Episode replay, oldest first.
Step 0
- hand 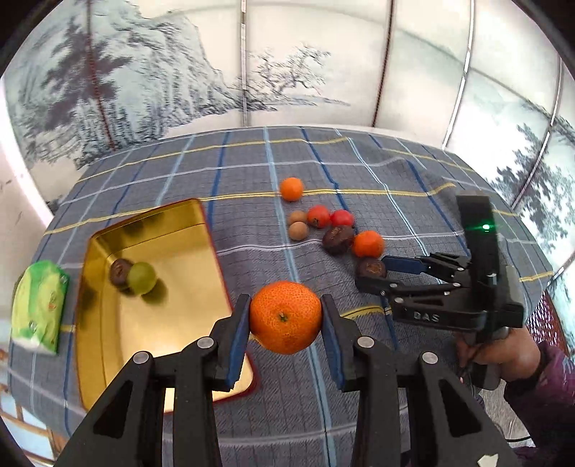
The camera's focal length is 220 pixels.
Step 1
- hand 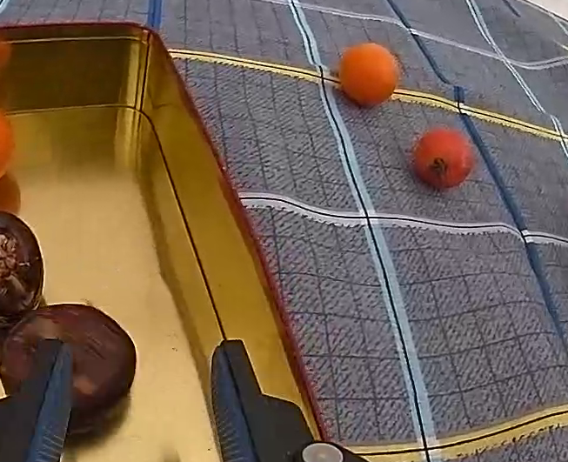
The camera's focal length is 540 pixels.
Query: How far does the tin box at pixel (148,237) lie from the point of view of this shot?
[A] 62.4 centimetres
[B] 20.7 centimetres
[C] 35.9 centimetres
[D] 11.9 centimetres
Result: B
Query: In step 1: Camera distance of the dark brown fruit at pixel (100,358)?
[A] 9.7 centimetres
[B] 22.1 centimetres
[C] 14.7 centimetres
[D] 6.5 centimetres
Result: C
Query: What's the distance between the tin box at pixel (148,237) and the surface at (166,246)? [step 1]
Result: 0.9 centimetres
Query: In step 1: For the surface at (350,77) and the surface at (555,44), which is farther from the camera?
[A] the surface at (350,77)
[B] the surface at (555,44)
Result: B
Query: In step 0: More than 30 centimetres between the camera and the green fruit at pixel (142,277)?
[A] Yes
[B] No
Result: B
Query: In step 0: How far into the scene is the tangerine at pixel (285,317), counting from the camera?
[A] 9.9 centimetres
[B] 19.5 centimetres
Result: A
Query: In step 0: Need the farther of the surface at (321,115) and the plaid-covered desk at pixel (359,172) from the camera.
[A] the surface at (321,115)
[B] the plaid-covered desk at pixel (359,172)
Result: A
